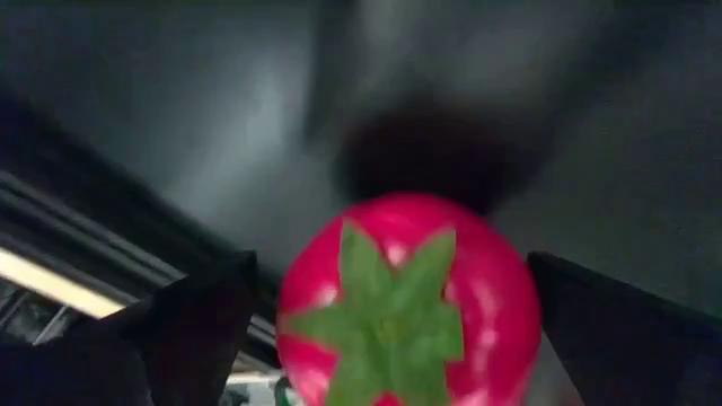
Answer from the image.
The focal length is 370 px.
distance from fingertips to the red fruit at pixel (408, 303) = 3.0 centimeters
